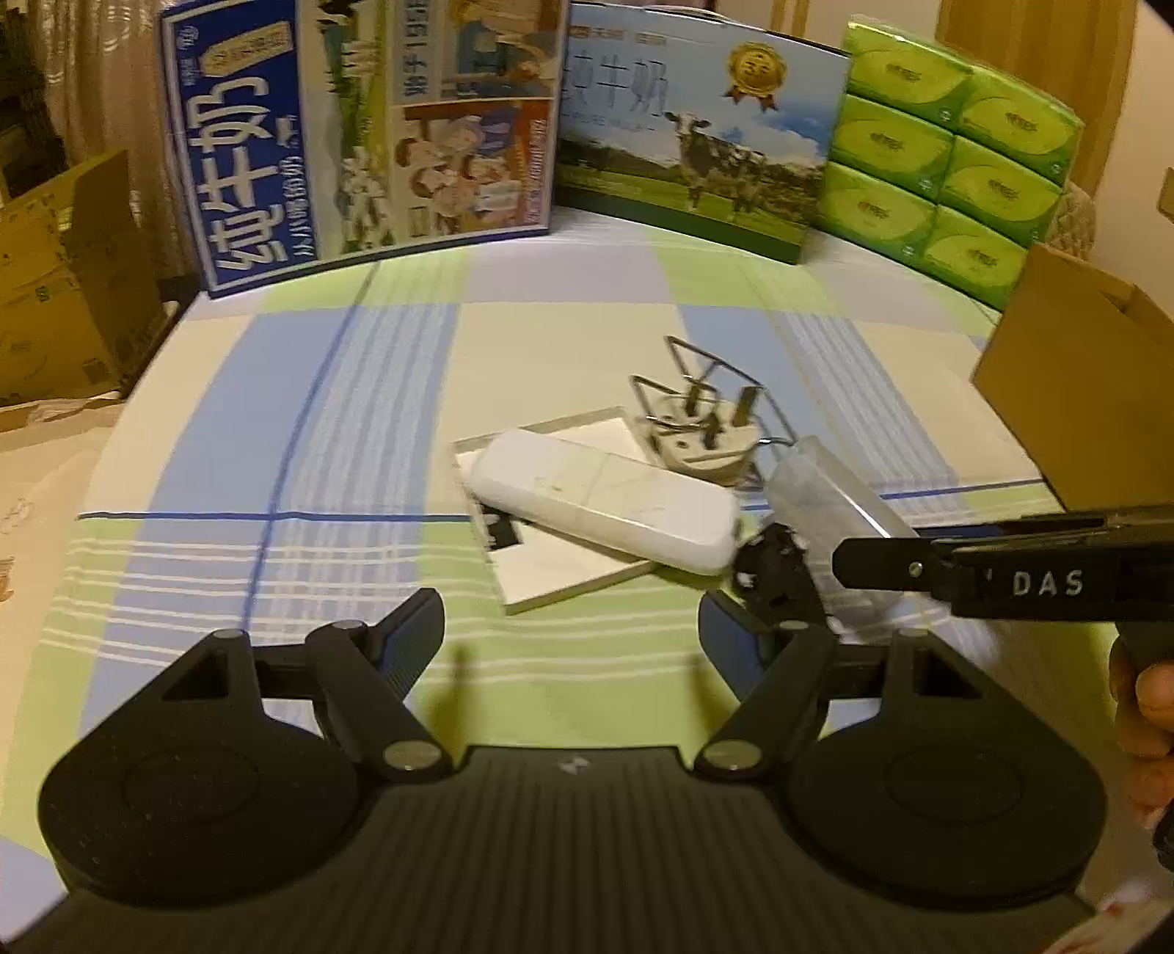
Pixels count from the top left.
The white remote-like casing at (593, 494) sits 0.21 m from the camera.
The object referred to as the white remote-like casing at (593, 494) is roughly 0.11 m long.
